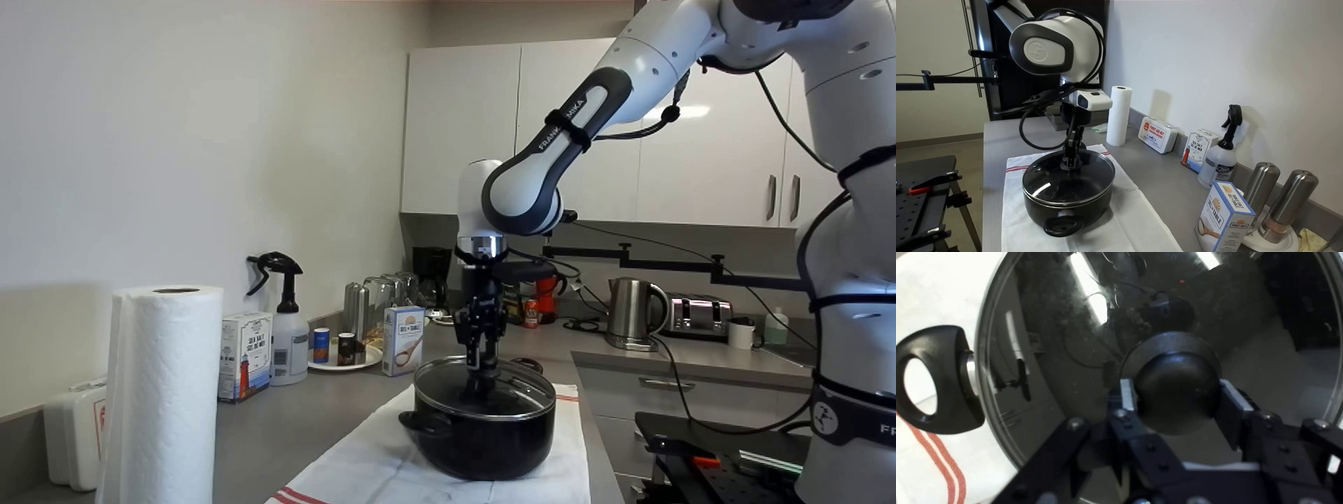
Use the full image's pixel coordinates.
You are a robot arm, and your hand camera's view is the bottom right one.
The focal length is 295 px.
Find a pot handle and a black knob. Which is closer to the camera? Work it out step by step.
Pot handle: pixel (945, 413), depth ≈ 21.2 cm
Black knob: pixel (1178, 375), depth ≈ 15.2 cm
Depths: 15.2 < 21.2
Closer: black knob
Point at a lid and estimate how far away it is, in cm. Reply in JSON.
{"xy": [1242, 321], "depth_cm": 19.6}
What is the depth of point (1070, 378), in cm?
20.6
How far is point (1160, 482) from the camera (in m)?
0.082
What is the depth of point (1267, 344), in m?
0.199
